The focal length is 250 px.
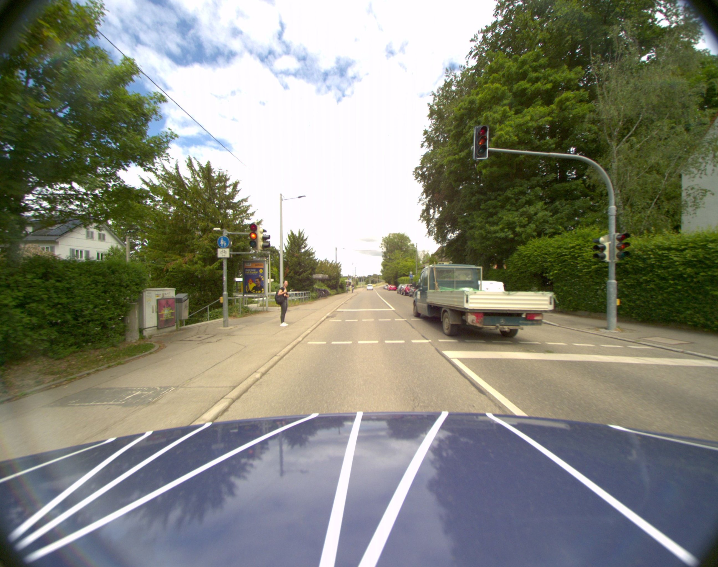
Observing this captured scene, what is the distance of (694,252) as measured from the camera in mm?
7339

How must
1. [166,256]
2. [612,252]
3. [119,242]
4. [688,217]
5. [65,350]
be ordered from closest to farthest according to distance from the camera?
[65,350] < [612,252] < [166,256] < [688,217] < [119,242]

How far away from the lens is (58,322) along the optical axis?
4891 mm

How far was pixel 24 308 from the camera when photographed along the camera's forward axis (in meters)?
4.47

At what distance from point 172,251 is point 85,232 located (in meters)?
7.98

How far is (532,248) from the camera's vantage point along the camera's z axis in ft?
45.2

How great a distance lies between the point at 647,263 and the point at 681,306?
1.59 meters

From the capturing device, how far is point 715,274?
6825mm

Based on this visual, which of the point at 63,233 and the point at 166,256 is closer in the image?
the point at 63,233

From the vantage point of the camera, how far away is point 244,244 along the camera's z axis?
481 inches

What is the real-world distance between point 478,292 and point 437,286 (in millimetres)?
1387

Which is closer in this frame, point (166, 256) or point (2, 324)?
point (2, 324)

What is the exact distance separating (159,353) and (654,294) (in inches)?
583

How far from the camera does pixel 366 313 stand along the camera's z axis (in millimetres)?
13952

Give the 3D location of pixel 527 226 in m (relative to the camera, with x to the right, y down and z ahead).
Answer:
(10.39, -3.75, 15.70)

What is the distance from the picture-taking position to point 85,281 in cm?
542

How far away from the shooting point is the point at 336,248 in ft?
168

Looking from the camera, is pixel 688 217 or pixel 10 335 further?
pixel 688 217

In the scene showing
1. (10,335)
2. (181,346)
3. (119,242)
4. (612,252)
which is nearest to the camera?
(10,335)

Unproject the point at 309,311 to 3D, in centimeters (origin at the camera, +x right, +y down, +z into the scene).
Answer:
(-310, 151, 1524)

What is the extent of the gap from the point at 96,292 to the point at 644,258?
15759 mm

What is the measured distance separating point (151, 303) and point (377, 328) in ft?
23.2

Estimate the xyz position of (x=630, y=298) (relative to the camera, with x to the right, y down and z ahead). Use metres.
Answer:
(9.73, 0.45, 9.08)
